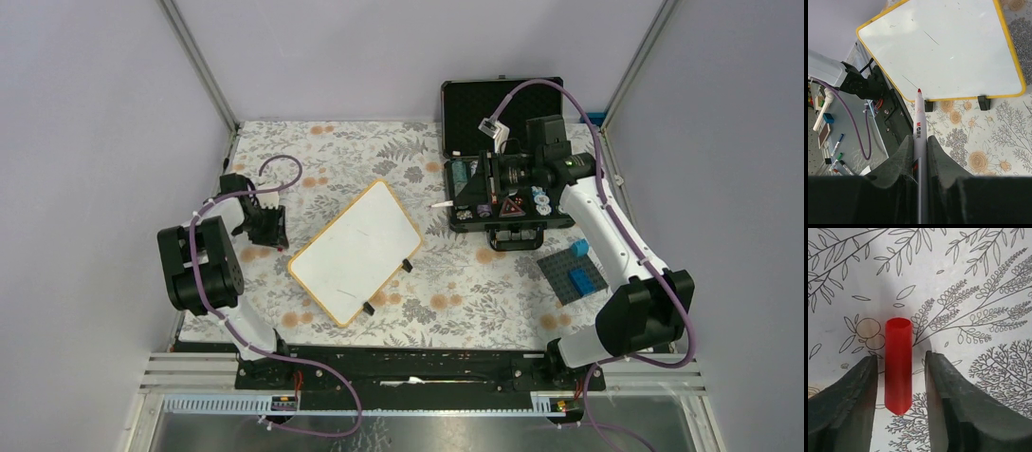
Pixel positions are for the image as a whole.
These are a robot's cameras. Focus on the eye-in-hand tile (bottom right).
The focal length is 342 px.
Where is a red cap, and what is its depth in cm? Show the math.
Pixel: (897, 369)
Endpoints: (885, 366), (912, 366)
Size in the image = 912 - 885 = 27 px
Real size ~ 1.1 cm
Depth = focal length * real size / size in the image = 342 * 1.1 / 27 = 13.9 cm
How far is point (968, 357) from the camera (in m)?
0.161
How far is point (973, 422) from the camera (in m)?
0.071
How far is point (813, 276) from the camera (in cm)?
13.0
